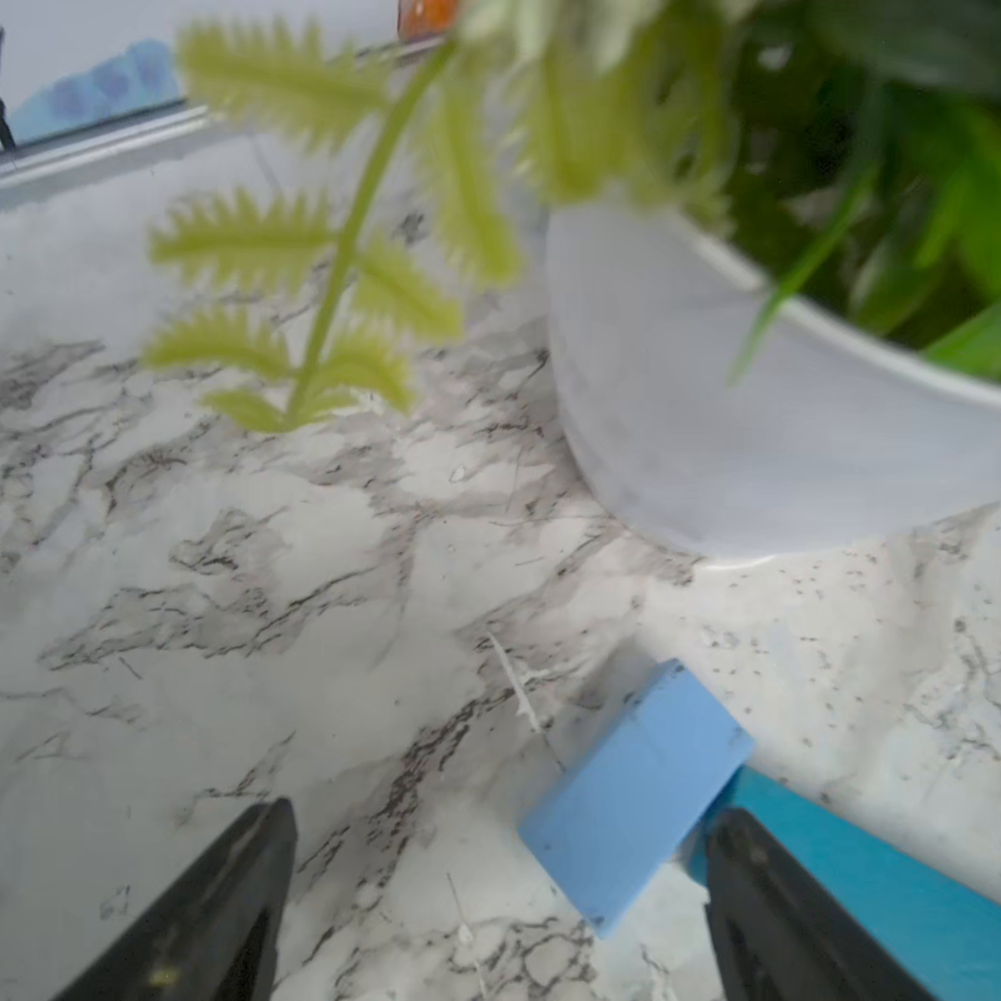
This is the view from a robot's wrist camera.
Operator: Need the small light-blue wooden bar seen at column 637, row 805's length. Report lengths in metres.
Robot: 0.060 metres
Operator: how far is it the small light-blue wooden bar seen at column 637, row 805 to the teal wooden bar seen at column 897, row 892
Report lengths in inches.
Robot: 2.6 inches
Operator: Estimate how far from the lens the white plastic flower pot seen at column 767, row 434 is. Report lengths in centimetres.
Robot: 8.8 centimetres
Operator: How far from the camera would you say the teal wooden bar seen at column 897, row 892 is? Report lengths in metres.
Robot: 0.139 metres
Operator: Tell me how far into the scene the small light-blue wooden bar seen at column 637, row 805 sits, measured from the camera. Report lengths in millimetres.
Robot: 142 millimetres
